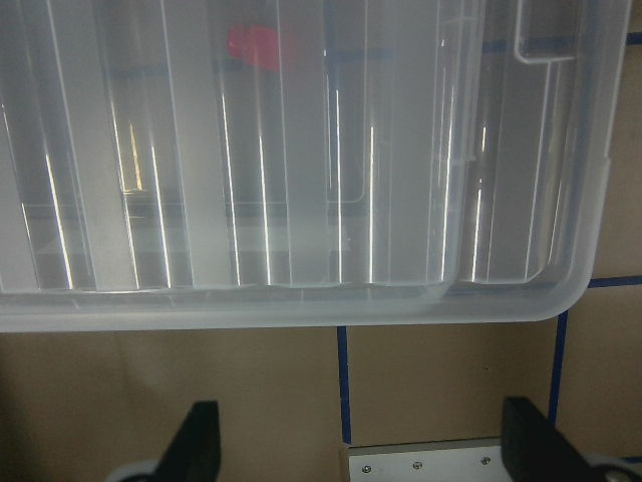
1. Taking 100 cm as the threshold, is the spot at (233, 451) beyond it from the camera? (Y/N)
N
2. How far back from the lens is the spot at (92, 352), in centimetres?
Around 49.8 cm
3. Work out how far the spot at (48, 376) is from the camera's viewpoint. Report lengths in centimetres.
Around 50.5 cm
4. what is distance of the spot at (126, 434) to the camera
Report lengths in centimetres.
Around 53.0 cm
